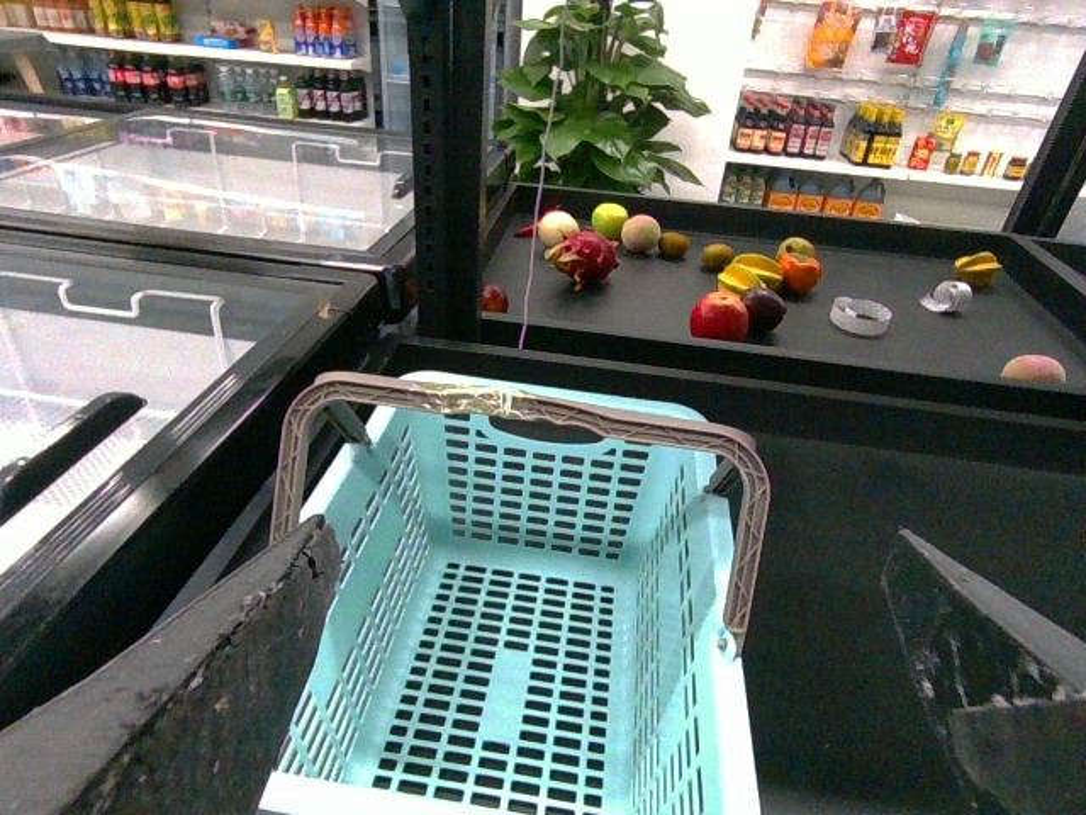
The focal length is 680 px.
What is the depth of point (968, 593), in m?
0.082
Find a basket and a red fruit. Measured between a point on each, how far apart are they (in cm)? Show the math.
Basket: pixel (530, 654), depth ≈ 61.7 cm
Red fruit: pixel (718, 318), depth ≈ 114.0 cm
Gap across the image ≈ 49.1 cm
Depth gap = 114.0 − 61.7 = 52.3 cm
Total distance = √(gap across the image² + depth gap²) = √(49.1² + 52.3²) = 71.7 cm
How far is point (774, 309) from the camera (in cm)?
119.1
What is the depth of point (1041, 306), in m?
1.440
